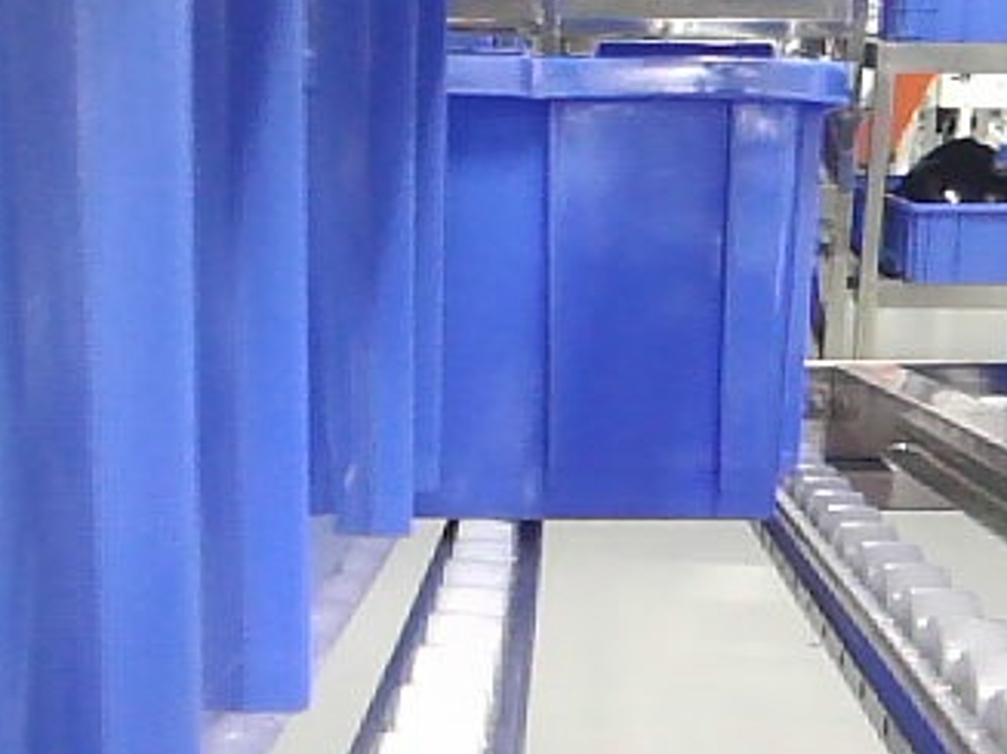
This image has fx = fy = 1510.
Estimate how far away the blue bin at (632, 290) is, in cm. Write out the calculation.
Physical span ≈ 17.5 cm
Opposite edges: (615, 516), (650, 62)
Span in the image = √((650 - 615)² + (516 - 62)²) = 455 px
Distance = focal length × physical span / span in the image = 1510 × 17.5 / 455 = 58.1 cm
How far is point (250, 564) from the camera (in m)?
0.295
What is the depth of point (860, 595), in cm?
51.4
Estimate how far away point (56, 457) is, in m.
0.190
